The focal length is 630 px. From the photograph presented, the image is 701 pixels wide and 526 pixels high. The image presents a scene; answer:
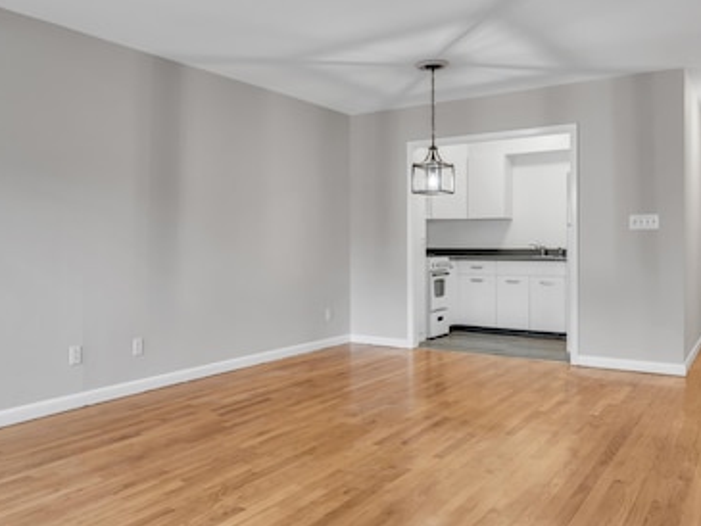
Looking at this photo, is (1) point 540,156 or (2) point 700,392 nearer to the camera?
(2) point 700,392

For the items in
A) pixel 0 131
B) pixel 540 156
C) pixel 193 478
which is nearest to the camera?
pixel 193 478

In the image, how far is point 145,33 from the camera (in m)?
4.17

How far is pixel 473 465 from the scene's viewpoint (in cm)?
307

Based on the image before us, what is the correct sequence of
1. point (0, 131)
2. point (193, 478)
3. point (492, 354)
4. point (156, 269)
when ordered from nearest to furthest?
point (193, 478)
point (0, 131)
point (156, 269)
point (492, 354)

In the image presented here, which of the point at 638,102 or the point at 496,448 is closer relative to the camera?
the point at 496,448

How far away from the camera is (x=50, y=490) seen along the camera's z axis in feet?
8.86

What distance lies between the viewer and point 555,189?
8.06 meters

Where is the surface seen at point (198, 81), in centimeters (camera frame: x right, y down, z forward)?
(-124, -148, 502)

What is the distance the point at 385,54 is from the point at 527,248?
167 inches

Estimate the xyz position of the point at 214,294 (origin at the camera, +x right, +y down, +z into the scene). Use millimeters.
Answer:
(-1151, 266, 5173)

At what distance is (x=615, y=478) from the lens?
293 cm

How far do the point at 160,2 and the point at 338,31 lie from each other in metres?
1.19

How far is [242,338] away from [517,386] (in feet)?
7.64

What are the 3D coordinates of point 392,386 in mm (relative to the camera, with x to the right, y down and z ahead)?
(310, 941, 4773)

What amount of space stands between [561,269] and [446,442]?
14.0 feet

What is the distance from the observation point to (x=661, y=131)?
5.32 m

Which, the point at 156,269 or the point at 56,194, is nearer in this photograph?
the point at 56,194

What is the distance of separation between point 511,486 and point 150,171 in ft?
10.8

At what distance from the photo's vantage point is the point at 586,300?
221 inches

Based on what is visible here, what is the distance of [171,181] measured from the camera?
478 cm

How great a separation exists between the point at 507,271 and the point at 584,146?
7.19 feet

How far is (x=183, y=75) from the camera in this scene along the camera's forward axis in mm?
4886
